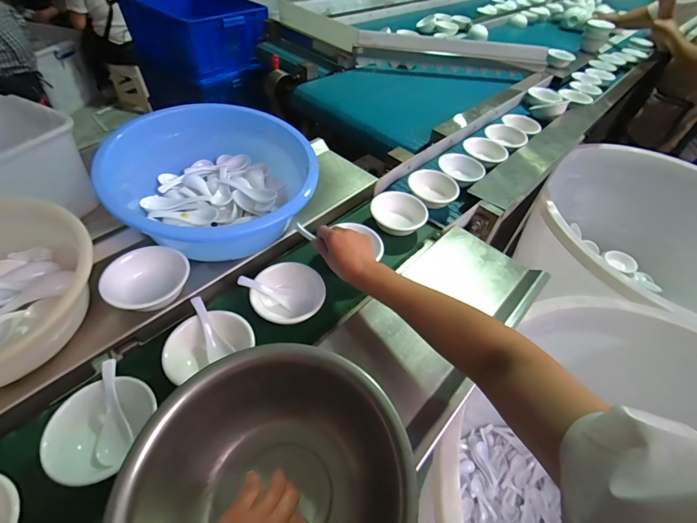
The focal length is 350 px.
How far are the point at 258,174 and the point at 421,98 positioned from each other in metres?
0.78

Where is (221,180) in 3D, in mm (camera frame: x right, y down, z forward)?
(-236, -152, 658)

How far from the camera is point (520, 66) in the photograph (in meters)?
1.30

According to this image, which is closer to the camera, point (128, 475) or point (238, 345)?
point (128, 475)

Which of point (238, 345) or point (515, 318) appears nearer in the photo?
point (238, 345)

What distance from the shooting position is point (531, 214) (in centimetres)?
109.7

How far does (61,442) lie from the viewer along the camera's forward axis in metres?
0.40

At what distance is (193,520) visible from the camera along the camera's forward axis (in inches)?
13.51

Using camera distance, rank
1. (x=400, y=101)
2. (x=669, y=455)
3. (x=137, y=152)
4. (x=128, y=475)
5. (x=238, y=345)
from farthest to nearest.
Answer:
(x=400, y=101)
(x=137, y=152)
(x=238, y=345)
(x=128, y=475)
(x=669, y=455)

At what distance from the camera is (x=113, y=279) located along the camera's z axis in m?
0.49

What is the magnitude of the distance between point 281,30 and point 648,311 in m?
1.55

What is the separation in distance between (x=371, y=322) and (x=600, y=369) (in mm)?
638

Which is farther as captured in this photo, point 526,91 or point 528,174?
point 526,91

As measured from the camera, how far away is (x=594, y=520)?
20.5cm

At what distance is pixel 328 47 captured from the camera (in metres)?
1.32

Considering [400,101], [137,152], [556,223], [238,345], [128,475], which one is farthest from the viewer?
[400,101]

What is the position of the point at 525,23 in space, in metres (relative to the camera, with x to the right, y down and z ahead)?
(0.931, -1.252, 1.806)

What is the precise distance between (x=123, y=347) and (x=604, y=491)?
1.816 ft

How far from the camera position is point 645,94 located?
1.43 m

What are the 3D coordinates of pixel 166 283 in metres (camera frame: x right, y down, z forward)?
(-0.273, 0.032, 0.534)

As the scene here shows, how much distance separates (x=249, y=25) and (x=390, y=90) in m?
0.69

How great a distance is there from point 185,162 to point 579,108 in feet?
3.87

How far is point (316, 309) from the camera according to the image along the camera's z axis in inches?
21.58
